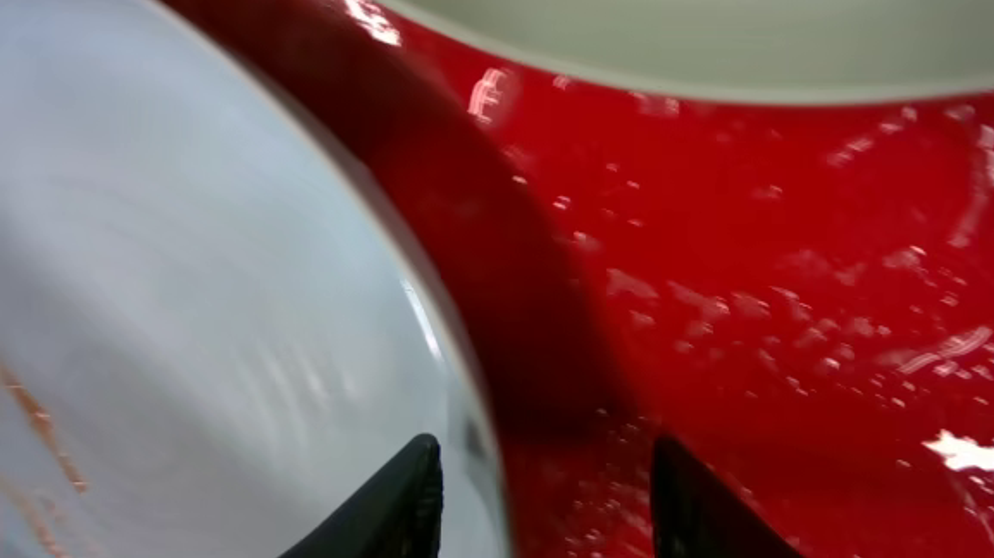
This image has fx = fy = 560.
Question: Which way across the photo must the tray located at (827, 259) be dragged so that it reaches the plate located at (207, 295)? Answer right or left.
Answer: Left.

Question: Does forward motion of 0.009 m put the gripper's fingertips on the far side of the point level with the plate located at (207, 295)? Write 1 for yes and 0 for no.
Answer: 0

